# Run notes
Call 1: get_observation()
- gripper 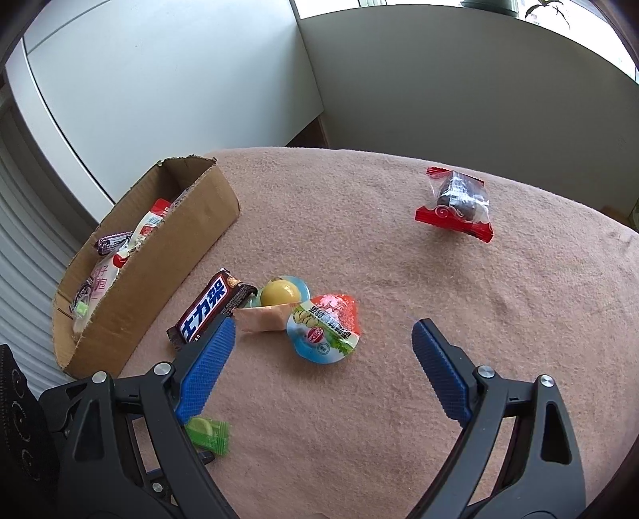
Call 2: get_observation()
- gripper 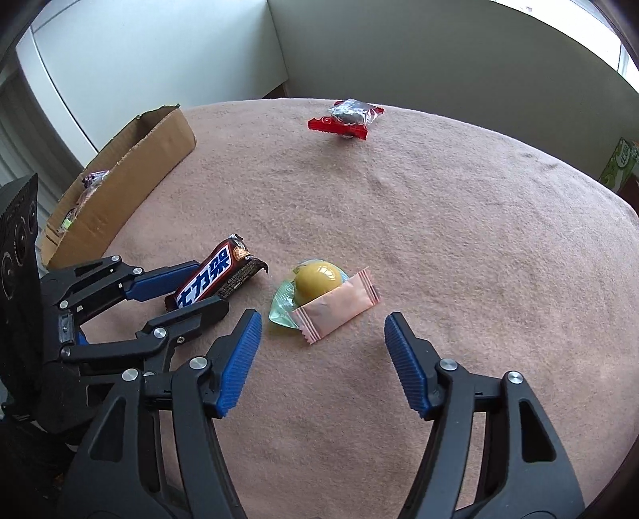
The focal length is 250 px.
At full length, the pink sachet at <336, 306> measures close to 4.8 centimetres.
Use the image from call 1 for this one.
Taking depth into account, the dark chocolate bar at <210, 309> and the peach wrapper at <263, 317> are 4.2 centimetres apart.
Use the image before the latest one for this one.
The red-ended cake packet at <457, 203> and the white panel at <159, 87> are 44.2 centimetres apart.
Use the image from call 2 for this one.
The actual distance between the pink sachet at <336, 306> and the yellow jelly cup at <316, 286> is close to 1.5 centimetres.
